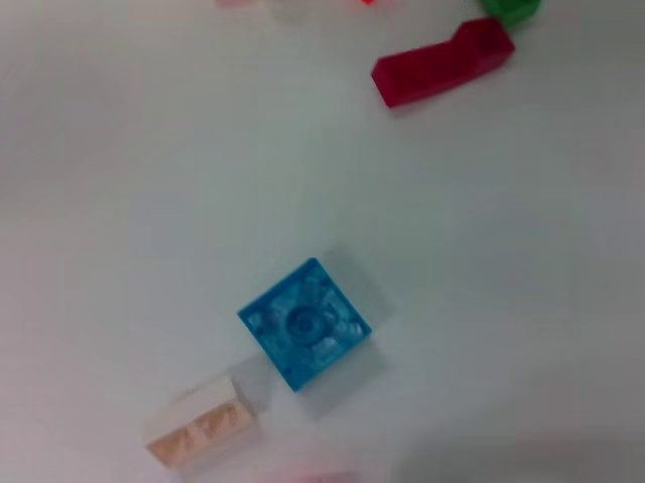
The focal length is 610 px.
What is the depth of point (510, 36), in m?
0.23
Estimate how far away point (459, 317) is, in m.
0.20
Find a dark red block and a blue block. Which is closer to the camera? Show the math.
Dark red block: pixel (410, 75), depth ≈ 21.1 cm
Blue block: pixel (303, 322), depth ≈ 19.0 cm
Compare the depths: 19.0 < 21.1
Answer: blue block
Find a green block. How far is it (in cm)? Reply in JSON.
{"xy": [514, 15], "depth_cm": 21.8}
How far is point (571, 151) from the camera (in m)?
0.21
